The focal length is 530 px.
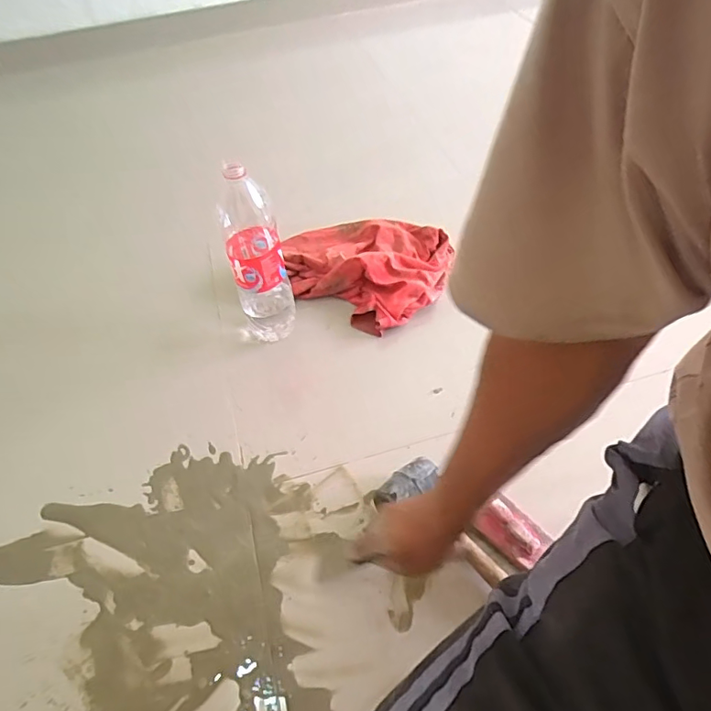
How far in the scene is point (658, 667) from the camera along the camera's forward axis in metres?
0.296

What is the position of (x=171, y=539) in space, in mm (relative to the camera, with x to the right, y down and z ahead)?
(-246, 246, 704)

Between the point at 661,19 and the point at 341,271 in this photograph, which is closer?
the point at 661,19

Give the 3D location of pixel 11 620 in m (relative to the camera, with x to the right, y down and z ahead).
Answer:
(-0.423, 0.326, 0.646)

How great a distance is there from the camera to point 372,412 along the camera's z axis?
2.681 feet

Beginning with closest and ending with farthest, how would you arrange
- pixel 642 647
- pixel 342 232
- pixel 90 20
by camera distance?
pixel 642 647 < pixel 342 232 < pixel 90 20

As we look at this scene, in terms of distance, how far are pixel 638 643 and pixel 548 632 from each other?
5.0cm

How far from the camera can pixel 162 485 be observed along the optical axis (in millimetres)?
752

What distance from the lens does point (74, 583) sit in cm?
67.2

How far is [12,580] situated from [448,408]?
63.5 cm

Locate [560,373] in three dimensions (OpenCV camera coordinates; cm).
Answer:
(15.3, 1.3, 39.3)

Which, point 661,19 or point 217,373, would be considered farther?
point 217,373

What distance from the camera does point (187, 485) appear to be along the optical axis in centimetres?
75.9

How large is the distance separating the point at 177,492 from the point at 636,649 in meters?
0.602

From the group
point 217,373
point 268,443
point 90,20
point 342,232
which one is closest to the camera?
point 268,443

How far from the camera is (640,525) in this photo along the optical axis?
0.327m

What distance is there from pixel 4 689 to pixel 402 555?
48.9cm

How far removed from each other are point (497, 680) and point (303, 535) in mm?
403

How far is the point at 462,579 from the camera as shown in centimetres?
64.1

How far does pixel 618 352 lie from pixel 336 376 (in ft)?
1.757

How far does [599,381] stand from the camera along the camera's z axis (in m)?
0.395

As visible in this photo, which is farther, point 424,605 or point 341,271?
point 341,271

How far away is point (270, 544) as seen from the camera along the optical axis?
0.689m
